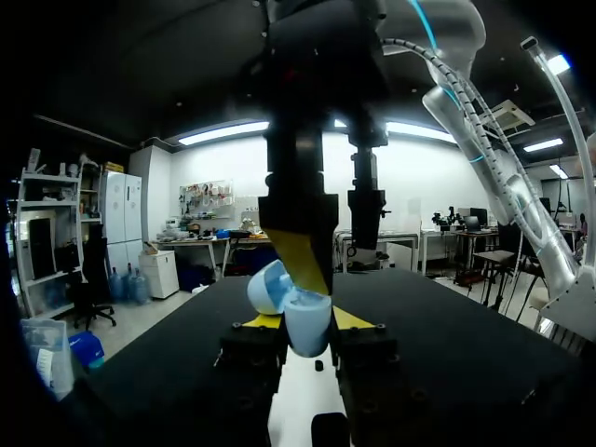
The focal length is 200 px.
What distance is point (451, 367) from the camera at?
approximately 0.16m
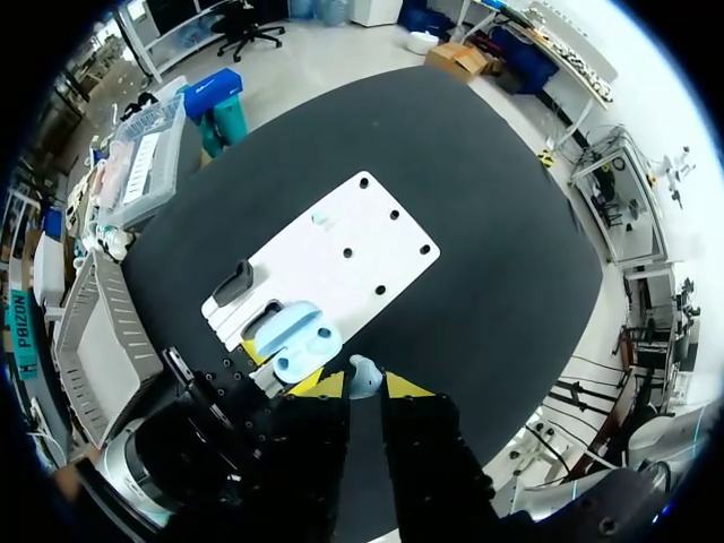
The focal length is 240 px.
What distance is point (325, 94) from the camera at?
approximately 0.33m
